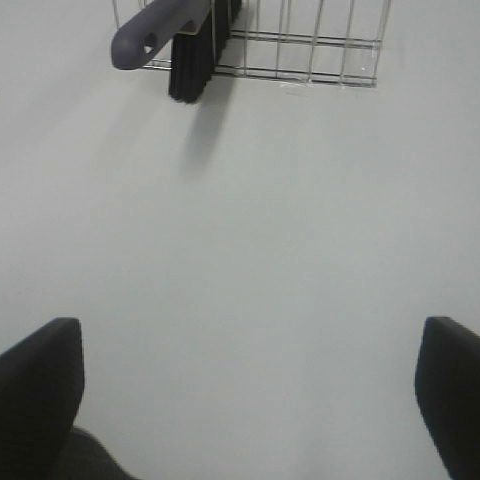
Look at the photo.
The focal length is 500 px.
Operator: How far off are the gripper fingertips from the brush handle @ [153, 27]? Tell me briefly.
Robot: It's 34.0 cm.
